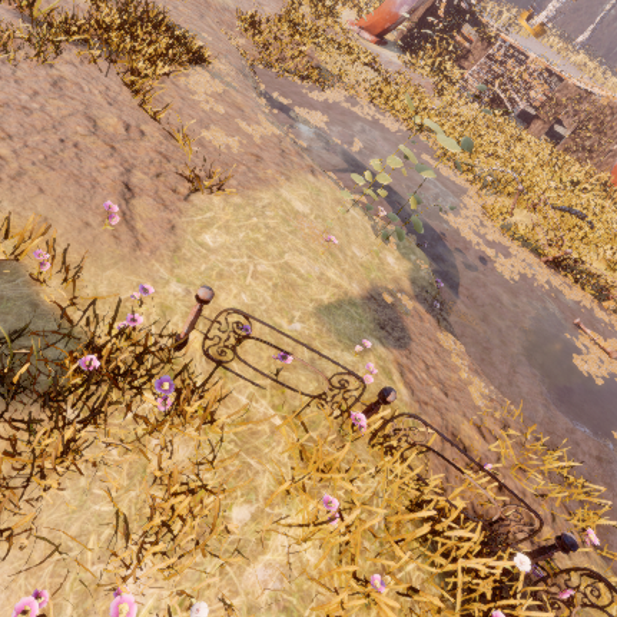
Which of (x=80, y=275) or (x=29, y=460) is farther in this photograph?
(x=80, y=275)

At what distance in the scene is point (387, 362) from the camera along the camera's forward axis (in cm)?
652

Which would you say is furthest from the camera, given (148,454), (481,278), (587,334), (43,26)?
(587,334)

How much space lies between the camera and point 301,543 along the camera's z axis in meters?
3.55

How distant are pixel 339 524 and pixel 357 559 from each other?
0.30 metres

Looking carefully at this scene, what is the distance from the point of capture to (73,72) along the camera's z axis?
7.36m

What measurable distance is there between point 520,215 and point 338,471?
43.3 feet

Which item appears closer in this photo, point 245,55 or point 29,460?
point 29,460

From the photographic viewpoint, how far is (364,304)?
23.8 ft

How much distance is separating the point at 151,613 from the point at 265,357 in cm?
261

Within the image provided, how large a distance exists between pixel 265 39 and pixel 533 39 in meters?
58.4

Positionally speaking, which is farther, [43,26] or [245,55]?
[245,55]

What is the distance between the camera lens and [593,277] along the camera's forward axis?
1398cm

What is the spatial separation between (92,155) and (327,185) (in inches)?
193

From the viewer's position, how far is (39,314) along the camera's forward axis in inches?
166

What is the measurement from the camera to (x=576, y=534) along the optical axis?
21.0ft

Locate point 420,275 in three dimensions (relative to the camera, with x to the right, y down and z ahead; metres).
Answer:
(2.19, -0.69, 9.32)

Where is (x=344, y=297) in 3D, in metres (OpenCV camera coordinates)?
(0.51, -0.19, 6.94)

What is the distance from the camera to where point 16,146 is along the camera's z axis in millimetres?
5571

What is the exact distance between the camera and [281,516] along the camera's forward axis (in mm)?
3782

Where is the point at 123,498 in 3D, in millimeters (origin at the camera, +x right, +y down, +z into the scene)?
(-1441, 1463, 3542)

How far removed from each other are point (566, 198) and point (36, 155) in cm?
1720

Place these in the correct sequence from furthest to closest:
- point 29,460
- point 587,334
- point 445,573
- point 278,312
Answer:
point 587,334 → point 278,312 → point 445,573 → point 29,460
